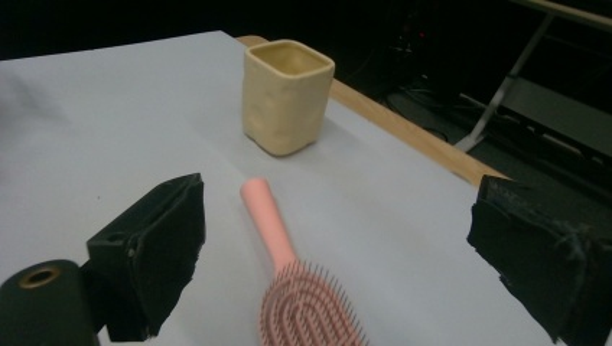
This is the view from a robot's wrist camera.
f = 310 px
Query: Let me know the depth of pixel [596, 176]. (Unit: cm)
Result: 161.8 centimeters
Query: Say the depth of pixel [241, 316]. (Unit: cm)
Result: 24.4 centimeters
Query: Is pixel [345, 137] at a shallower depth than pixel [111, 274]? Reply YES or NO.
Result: NO
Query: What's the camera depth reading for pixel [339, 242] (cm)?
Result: 31.0 centimeters
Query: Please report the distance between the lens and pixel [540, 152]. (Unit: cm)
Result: 171.2 centimeters
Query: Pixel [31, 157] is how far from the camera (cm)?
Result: 32.6 centimeters
